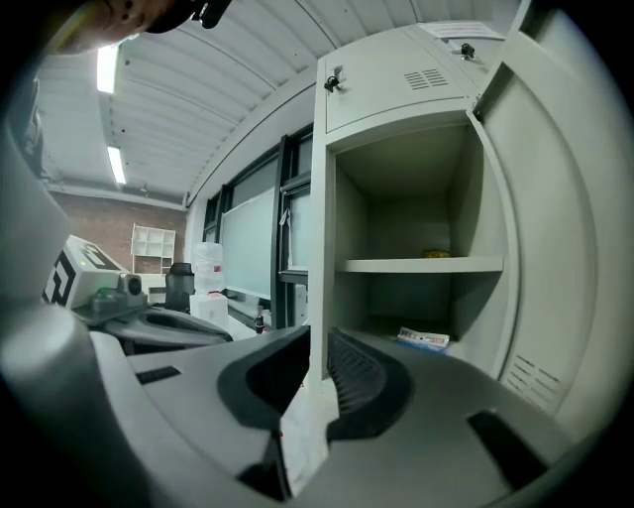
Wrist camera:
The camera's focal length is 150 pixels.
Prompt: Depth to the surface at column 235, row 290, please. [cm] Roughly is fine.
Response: It's about 196 centimeters away.

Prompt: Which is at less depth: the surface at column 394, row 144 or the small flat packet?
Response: The surface at column 394, row 144 is the nearer one.

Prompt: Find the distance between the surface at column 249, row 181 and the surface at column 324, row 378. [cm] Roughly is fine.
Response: Roughly 250 centimeters.

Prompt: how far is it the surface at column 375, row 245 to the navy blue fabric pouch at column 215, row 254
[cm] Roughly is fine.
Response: No navy blue fabric pouch in view, so I can't say.

